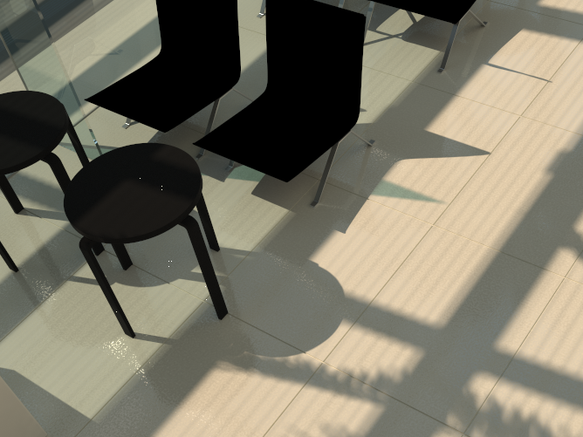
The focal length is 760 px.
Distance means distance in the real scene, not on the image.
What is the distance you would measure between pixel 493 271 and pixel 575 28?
7.94 feet

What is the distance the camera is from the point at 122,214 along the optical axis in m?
3.73

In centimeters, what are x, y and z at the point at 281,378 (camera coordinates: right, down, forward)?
(-5, 82, 384)

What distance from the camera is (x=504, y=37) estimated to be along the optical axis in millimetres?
5702

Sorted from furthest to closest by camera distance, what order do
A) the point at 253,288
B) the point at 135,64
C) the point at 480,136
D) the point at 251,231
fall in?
1. the point at 135,64
2. the point at 480,136
3. the point at 251,231
4. the point at 253,288

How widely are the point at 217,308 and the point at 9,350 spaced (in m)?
1.19

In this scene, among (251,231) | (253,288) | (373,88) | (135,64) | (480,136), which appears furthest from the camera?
(135,64)

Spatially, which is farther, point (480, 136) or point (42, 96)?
point (480, 136)

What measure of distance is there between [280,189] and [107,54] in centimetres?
174

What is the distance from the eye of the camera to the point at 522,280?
161 inches

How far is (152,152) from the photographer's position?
4031 mm

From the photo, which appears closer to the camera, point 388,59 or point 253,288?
point 253,288

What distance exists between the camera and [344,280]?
4.26 m

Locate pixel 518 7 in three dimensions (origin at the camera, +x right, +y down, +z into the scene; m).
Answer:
(1.71, -1.56, 5.94)

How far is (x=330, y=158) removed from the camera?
4.70 m

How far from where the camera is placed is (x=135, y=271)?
4.53 meters

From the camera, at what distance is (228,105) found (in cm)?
555

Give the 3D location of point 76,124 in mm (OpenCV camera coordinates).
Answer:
(-1365, -580, 5117)

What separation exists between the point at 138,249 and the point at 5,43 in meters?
1.51

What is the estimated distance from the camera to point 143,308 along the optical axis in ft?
14.2

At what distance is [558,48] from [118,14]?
3080mm

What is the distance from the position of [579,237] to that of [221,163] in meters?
2.30
